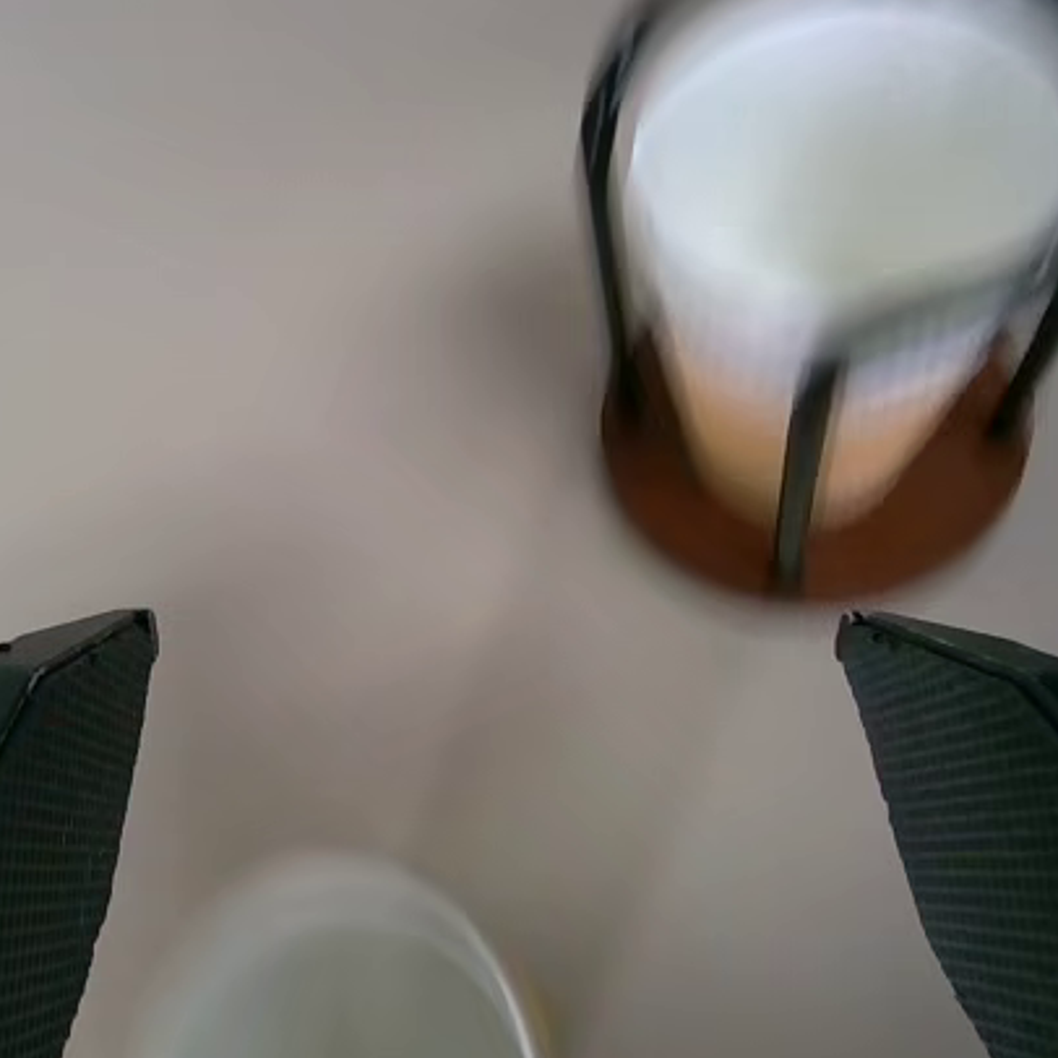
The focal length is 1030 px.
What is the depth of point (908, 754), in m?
0.093
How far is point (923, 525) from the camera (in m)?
0.248
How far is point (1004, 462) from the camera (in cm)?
24.7
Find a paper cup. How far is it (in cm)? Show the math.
Position in the image: (960, 79)
Edges: (637, 98), (1003, 313)
Apparent size = √((1003 − 637)² + (313 − 98)²) = 424 px
Physical size ≈ 7.5 cm
Depth = focal length × physical size ÷ apparent size = 1030 × 7.5 ÷ 424 = 18.2 cm
